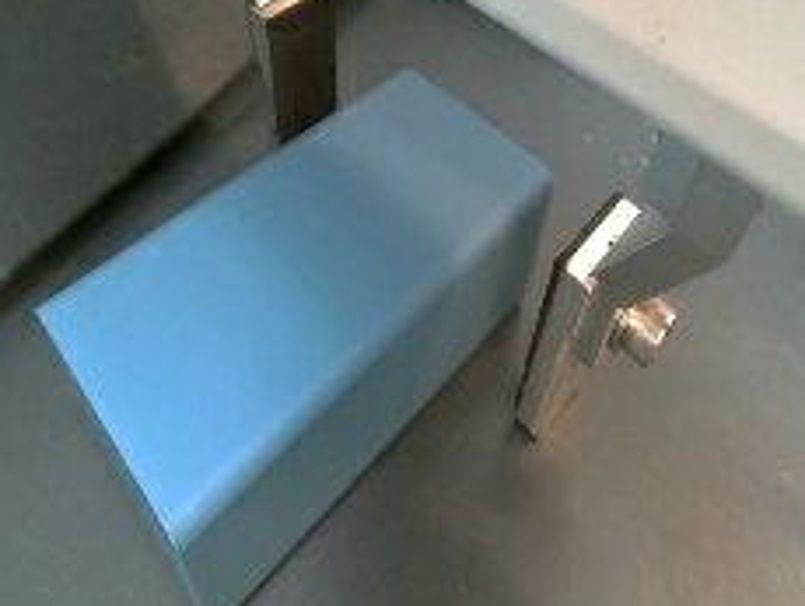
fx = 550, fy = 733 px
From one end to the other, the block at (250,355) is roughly 9.7 centimeters.
